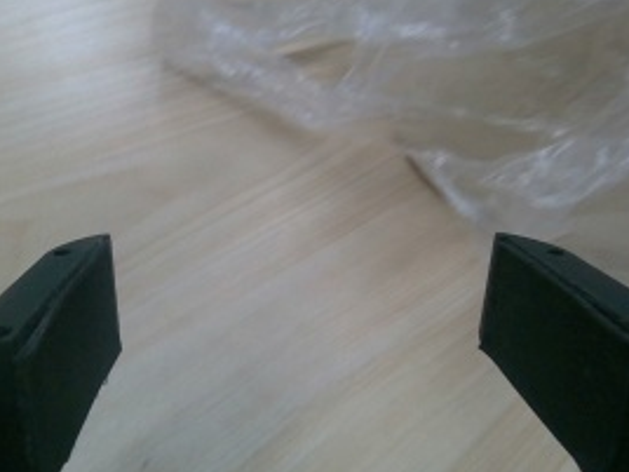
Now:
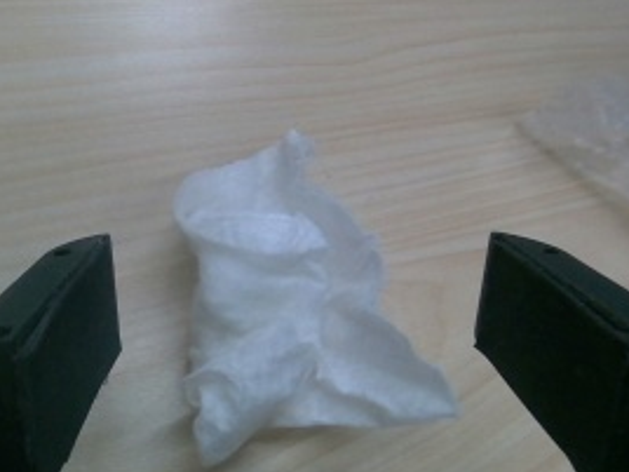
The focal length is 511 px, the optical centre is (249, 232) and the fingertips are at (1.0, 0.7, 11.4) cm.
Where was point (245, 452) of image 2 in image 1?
out of view
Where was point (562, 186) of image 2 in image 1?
[201, 106]
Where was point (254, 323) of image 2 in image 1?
out of view
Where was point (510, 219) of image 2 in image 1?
[131, 146]
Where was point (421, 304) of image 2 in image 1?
out of view
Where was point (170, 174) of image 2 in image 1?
out of view
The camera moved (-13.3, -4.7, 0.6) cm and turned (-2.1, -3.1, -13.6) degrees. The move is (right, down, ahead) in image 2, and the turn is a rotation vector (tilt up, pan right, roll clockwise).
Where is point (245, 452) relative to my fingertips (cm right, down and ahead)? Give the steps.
Match in image 1: out of view, so can't triangulate
Depth ≈ 13.7 cm
Right of the camera = (x - centre x) * depth / focal length = (245 - 249) * 13.7 / 511 = -0.1 cm
Down from the camera = (y - centre y) * depth / focal length = (452 - 232) * 13.7 / 511 = 5.9 cm
Offset = (right, down, depth) - fingertips = (-0.1, 5.9, 13.7) - (1.0, 0.7, 11.4) = (-1.1, 5.2, 2.3) cm
Would the fingertips close on that exact spot? no
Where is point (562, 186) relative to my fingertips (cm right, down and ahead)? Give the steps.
Match in image 1: (201, 106)
Lens distortion: small
With the camera's turn undone = (201, 106) rotated by (2.1, 3.1, 13.6) degrees = (262, 82)
Shift in x = 262 - 562 = -300 px
Pixels from centre = 262 - 249 = 13 px
Depth = (focal length * move right - pixels from centre * move ahead) / shift = (511 * (-13.3) - 13 * 0.6) / (-300) = (-6796.3 - 7.8) / (-300) = -6804.1 / (-300) = 22.7 cm
Right of the camera = (x - centre x) * depth / focal length = (562 - 249) * 22.7 / 511 = 13.9 cm
Down from the camera = (y - centre y) * depth / focal length = (186 - 232) * 22.7 / 511 = -2.0 cm
Offset = (right, down, depth) - fingertips = (13.9, -2.0, 22.7) - (1.0, 0.7, 11.4) = (12.9, -2.7, 11.3) cm
Would the fingertips close on that exact spot? no
